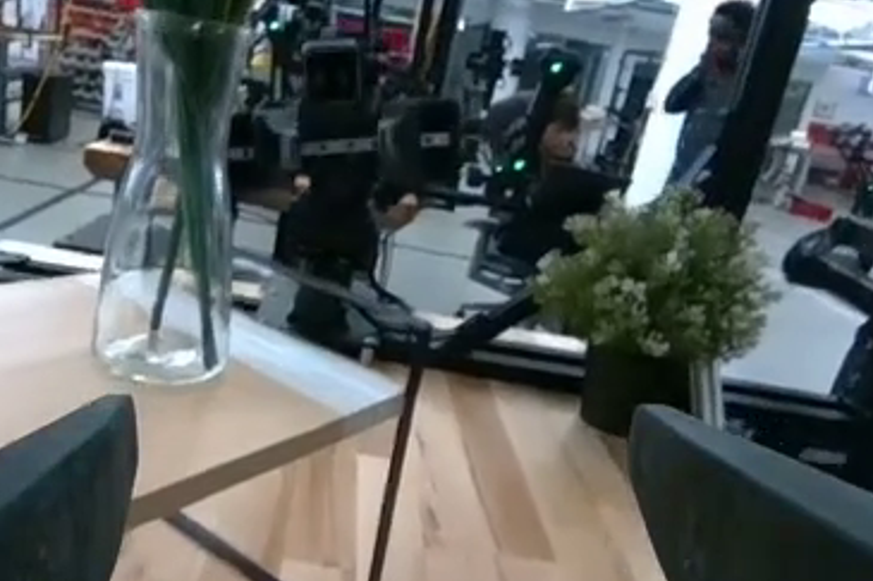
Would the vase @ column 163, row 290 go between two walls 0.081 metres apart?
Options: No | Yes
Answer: Yes
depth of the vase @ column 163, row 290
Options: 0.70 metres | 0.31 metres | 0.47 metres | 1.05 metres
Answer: 0.31 metres
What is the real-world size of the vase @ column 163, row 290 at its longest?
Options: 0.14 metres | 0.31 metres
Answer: 0.14 metres
